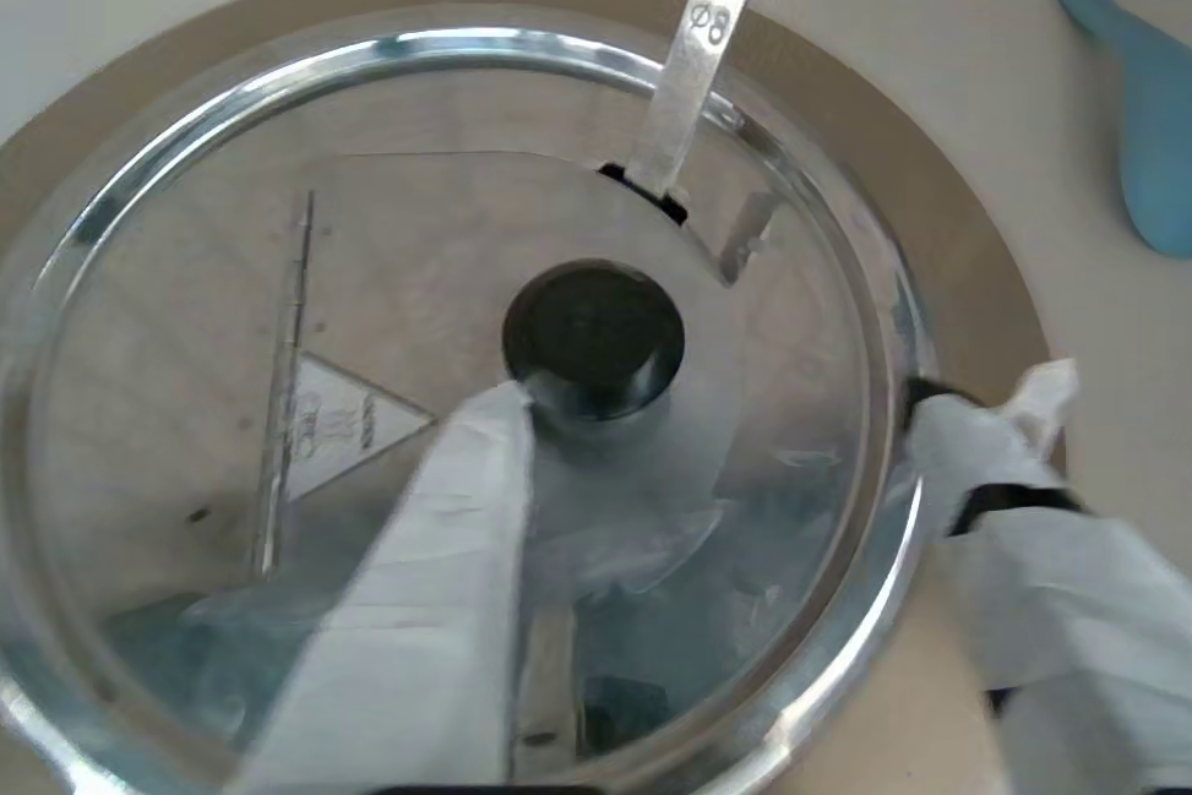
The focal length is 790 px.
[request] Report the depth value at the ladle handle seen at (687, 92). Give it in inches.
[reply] approx. 8.5 in
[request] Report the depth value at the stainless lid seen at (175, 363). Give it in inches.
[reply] approx. 8.1 in
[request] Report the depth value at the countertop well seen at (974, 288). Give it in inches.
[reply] approx. 9.2 in
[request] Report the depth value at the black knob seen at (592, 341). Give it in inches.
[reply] approx. 7.6 in
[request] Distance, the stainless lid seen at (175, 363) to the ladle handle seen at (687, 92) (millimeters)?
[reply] approx. 155 mm
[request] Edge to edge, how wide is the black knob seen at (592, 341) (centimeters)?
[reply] approx. 4.4 cm
